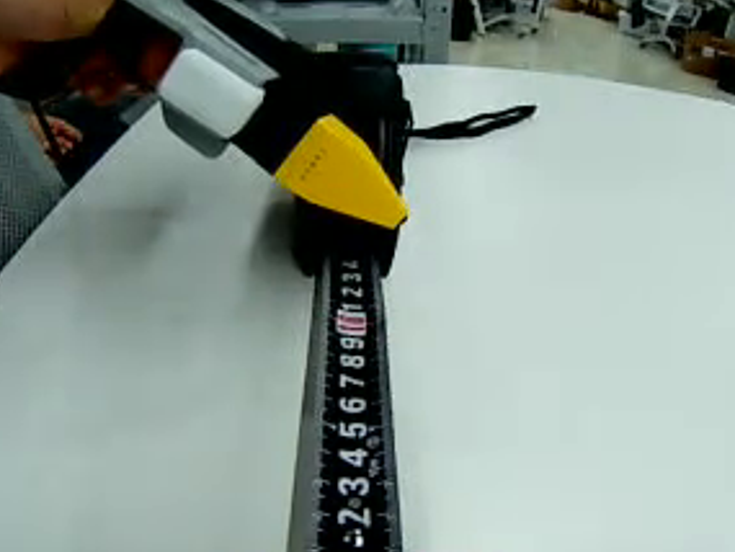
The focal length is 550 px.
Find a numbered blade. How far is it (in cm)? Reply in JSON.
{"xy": [344, 517], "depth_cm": 12.5}
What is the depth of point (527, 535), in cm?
14.1
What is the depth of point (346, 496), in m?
0.129
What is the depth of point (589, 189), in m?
0.303
